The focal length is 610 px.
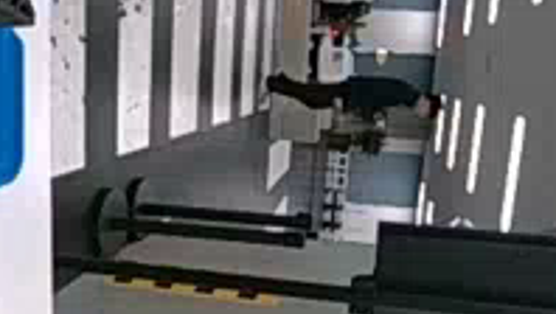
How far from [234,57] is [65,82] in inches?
106.51

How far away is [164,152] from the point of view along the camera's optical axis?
11.050ft

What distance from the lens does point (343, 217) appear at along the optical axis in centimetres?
1136.4

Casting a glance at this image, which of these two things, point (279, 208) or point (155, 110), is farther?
point (279, 208)

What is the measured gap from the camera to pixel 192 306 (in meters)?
2.603

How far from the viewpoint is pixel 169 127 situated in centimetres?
343.9

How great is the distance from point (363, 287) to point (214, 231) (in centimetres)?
96.9

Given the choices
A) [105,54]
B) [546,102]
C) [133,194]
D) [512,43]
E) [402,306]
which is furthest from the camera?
[512,43]

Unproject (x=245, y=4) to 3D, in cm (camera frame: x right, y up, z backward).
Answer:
(-27.3, 124.6, -504.6)

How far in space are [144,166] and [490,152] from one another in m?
5.167

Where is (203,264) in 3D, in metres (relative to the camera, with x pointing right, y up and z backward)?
(-0.337, -0.487, -2.695)

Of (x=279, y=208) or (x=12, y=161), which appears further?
(x=279, y=208)

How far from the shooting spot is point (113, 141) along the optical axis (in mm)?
2697

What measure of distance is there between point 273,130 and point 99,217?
176.45 inches

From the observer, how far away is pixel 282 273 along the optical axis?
2680mm

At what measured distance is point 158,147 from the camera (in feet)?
10.804

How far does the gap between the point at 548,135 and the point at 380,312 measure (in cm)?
419.8

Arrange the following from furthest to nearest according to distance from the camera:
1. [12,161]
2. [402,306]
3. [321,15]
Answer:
[321,15]
[402,306]
[12,161]

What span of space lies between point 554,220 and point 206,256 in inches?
132.65

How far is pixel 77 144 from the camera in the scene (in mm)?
2336

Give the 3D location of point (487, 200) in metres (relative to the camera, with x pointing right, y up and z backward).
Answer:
(2.369, -0.505, -7.007)

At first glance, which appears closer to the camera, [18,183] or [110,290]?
[18,183]

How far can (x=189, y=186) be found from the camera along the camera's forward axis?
153.99 inches
